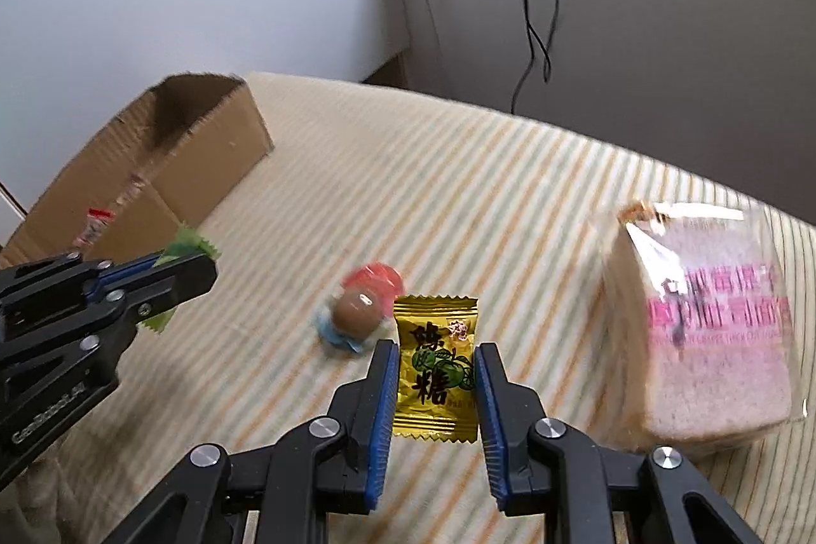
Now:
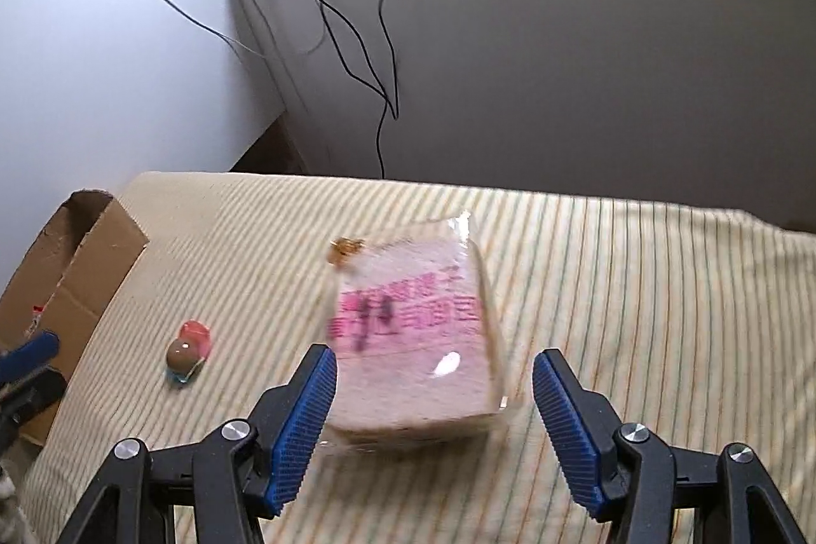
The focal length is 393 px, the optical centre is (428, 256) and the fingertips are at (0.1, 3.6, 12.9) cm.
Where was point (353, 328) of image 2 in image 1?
[673, 314]
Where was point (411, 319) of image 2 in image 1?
[738, 314]
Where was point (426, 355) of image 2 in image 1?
[743, 356]
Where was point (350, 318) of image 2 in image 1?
[669, 302]
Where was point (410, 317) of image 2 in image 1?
[737, 311]
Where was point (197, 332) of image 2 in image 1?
[386, 282]
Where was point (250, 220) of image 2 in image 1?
[447, 149]
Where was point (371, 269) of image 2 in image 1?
[676, 248]
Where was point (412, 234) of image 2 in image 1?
[705, 220]
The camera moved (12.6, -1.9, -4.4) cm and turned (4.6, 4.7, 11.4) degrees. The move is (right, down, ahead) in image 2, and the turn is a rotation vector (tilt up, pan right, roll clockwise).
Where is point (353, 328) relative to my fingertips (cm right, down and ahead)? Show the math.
In image 1: (673, 314)
Lens distortion: too large to triangulate
Estimated depth ~ 18.0 cm
Right of the camera = (x - centre x) * depth / focal length = (353 - 428) * 18.0 / 393 = -3.4 cm
Down from the camera = (y - centre y) * depth / focal length = (328 - 256) * 18.0 / 393 = 3.3 cm
Offset = (right, down, depth) - fingertips = (-3.4, 3.3, 18.0) - (0.1, 3.6, 12.9) = (-3.5, -0.3, 5.1) cm
Between the fingers? no
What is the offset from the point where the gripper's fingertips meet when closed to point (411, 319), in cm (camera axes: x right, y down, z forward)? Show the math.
In image 1: (738, 314)
Lens distortion: too large to triangulate
Estimated depth ~ 17.3 cm
Right of the camera = (x - centre x) * depth / focal length = (411 - 428) * 17.3 / 393 = -0.7 cm
Down from the camera = (y - centre y) * depth / focal length = (319 - 256) * 17.3 / 393 = 2.8 cm
Offset = (right, down, depth) - fingertips = (-0.7, 2.8, 17.3) - (0.1, 3.6, 12.9) = (-0.8, -0.8, 4.4) cm
Between the fingers? no
